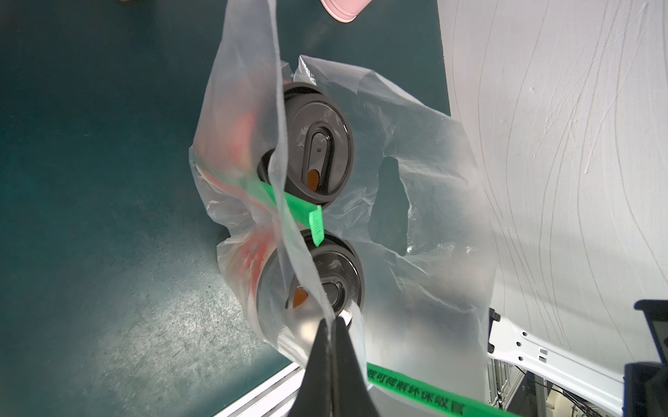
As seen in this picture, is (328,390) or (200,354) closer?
(328,390)

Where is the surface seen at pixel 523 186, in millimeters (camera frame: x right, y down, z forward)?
(455, -37, 550)

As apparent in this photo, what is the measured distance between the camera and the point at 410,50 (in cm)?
50.6

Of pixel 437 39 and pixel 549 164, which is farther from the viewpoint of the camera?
pixel 437 39

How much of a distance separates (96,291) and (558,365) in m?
0.581

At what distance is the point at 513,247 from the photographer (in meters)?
0.596

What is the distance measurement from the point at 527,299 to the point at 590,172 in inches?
12.56

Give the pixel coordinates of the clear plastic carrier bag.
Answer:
(427, 151)

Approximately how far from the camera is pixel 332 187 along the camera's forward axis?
0.545 ft

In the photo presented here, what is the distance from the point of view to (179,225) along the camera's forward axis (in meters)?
0.267

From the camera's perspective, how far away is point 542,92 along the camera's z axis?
488mm

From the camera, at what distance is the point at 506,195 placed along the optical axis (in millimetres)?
582

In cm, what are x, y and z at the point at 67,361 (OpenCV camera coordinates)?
(-24.4, 13.9, 21.7)

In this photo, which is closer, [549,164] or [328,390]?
[328,390]

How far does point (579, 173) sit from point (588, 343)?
36.0 cm

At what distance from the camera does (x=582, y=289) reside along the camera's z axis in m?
0.506

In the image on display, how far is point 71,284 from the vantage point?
219mm

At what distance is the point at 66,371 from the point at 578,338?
880 millimetres
